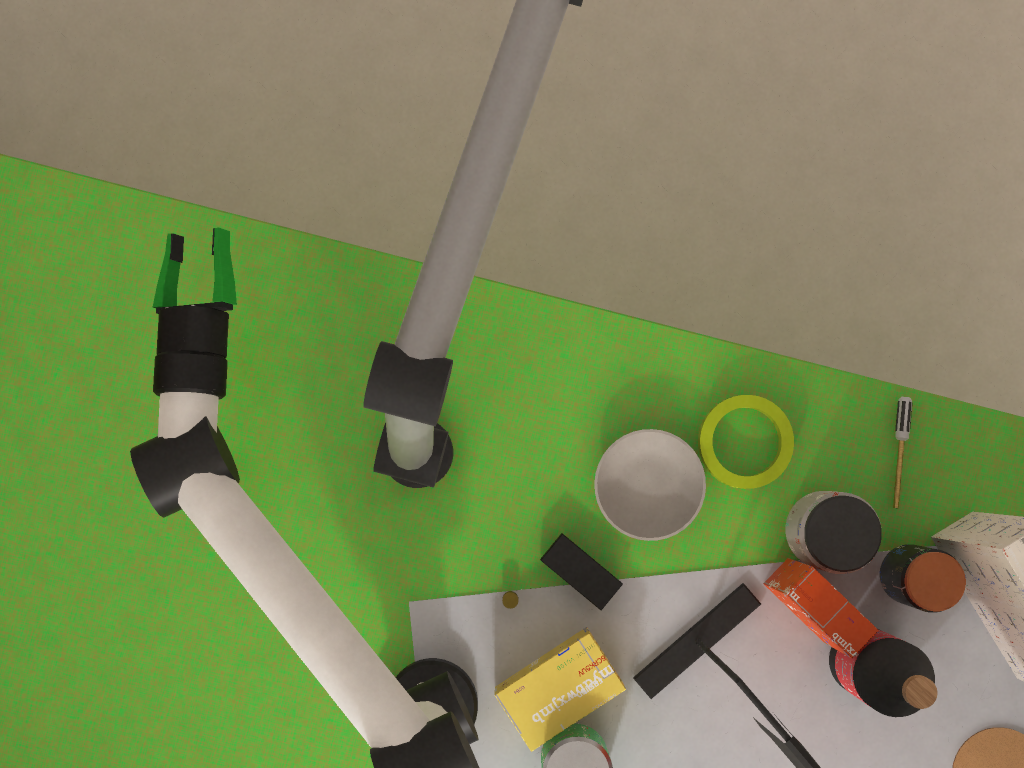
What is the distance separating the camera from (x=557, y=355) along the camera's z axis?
2115mm

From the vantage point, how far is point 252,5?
108.97 inches

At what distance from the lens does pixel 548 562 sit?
2075mm

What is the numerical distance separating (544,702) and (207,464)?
1.473 ft

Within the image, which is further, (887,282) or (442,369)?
(887,282)

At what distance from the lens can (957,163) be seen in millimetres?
2756

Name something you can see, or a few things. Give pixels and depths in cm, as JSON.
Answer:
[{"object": "box", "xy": [559, 689], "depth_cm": 202.1}]

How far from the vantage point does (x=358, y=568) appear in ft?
6.906

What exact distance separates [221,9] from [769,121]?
812 mm

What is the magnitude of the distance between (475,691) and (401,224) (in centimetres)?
89.2

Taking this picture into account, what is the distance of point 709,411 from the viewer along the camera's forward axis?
2.110 m

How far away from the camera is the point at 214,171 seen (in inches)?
108.57

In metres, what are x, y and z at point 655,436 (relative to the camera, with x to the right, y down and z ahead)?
(0.157, 0.058, 2.088)

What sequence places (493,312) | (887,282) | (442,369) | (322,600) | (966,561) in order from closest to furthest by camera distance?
(442,369), (322,600), (966,561), (493,312), (887,282)

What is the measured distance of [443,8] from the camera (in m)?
2.767

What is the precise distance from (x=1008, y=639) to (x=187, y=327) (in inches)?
36.08

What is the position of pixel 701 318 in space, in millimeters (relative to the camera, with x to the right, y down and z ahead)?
(273, -94, 2747)

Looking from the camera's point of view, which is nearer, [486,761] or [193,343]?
[193,343]
